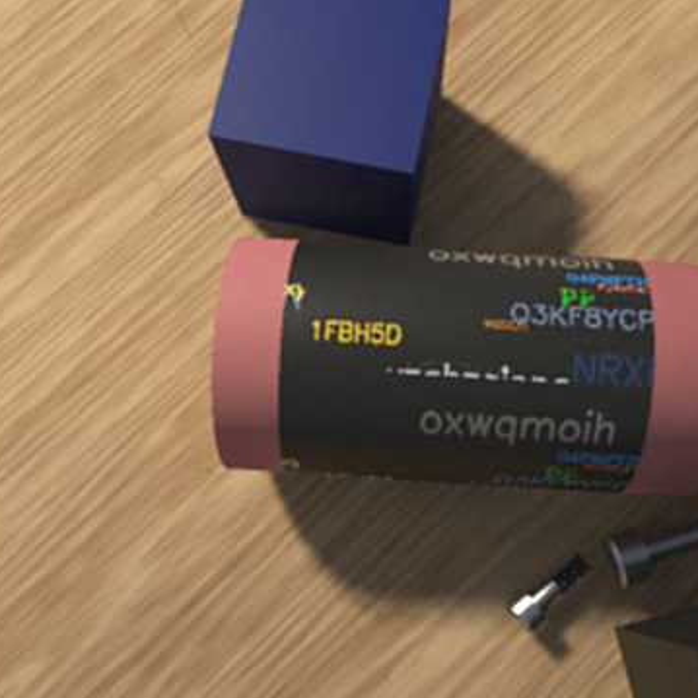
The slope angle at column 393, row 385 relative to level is 22°.
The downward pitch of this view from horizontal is 76°.
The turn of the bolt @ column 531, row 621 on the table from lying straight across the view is 40°.
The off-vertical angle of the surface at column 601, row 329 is 82°.
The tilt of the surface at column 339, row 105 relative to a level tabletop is 0°.
